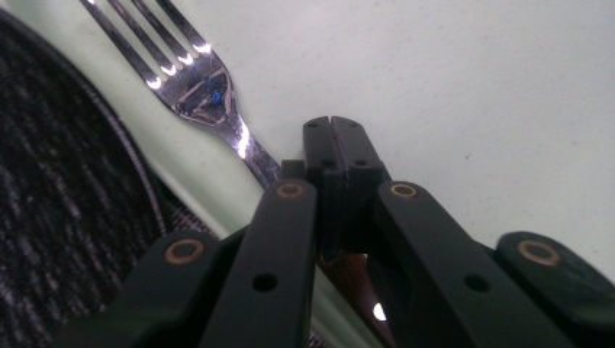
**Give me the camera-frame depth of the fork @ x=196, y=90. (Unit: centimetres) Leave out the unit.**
10.5

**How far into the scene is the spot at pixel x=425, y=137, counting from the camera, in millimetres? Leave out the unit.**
111

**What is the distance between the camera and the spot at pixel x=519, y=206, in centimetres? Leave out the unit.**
11.3

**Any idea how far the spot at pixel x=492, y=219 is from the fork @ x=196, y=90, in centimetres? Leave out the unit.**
11.3

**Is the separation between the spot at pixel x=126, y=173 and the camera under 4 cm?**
No

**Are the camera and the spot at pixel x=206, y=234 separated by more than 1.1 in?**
Yes

